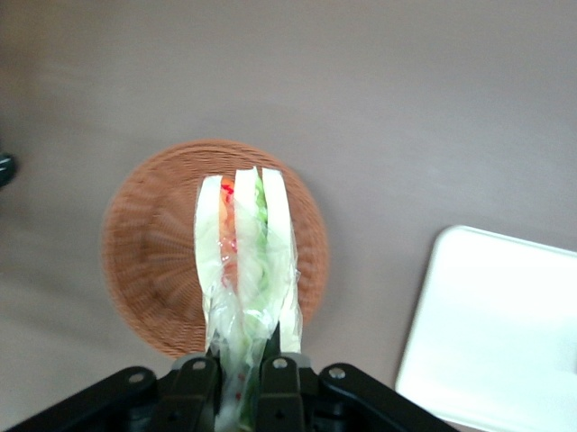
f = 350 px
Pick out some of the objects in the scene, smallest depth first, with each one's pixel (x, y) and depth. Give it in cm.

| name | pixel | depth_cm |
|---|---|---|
| white plastic tray | [491, 346] | 47.2 |
| brown wicker basket | [150, 268] | 49.3 |
| black plastic object | [8, 165] | 50.0 |

